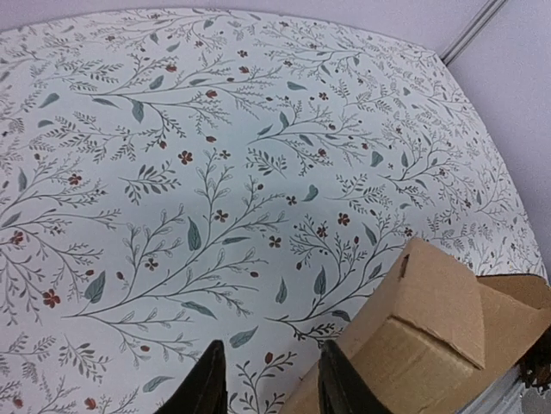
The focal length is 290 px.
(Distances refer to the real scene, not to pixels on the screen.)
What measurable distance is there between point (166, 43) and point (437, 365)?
48.1 cm

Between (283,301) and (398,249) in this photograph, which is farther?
(398,249)

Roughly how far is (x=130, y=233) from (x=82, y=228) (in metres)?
0.05

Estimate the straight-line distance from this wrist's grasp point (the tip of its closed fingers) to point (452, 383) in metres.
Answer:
0.08

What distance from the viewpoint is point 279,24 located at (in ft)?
1.59

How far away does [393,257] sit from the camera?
0.35m

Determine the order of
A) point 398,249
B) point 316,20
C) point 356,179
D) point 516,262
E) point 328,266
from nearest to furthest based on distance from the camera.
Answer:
1. point 328,266
2. point 398,249
3. point 356,179
4. point 516,262
5. point 316,20

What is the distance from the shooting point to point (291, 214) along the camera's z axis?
328mm

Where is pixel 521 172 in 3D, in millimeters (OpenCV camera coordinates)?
(632, -76, 559)

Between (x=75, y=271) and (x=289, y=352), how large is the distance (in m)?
0.22

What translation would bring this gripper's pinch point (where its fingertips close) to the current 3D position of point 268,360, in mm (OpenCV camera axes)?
(-5, 99, 163)

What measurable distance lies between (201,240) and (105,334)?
0.13 m

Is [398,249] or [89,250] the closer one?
[89,250]

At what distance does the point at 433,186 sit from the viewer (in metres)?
0.43

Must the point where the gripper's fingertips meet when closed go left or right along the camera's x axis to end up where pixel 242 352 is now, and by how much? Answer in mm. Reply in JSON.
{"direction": "left", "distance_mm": 29}

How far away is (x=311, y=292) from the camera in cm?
29.7

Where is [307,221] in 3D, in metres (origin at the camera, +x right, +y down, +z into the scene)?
(0.040, 0.021, 0.331)

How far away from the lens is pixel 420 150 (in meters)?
0.45

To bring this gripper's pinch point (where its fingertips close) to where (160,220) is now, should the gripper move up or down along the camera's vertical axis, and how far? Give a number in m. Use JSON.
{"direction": "up", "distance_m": 0.035}

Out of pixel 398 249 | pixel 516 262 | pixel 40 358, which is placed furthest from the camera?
pixel 516 262

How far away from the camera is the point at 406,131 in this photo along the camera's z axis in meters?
0.46

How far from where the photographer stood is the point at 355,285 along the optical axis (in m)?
0.32

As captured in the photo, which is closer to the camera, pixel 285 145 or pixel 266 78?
pixel 285 145

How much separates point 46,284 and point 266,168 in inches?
10.67

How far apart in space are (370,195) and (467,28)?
0.68 m

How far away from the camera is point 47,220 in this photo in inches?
9.46

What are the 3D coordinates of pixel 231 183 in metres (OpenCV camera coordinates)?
(-0.046, -0.021, 0.321)
